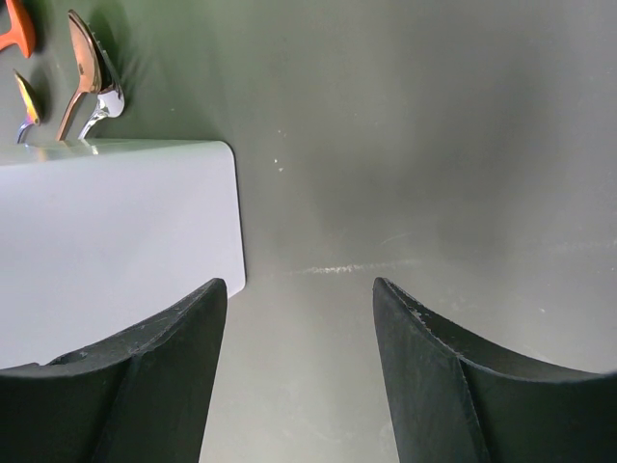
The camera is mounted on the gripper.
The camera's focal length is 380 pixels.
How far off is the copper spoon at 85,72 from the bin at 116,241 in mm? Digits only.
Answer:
152
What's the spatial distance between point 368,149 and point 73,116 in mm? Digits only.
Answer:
233
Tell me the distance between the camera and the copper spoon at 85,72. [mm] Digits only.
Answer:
239
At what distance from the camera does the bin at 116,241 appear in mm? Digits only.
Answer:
153
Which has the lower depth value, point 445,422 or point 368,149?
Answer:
point 445,422
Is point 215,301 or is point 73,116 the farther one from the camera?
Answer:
point 73,116
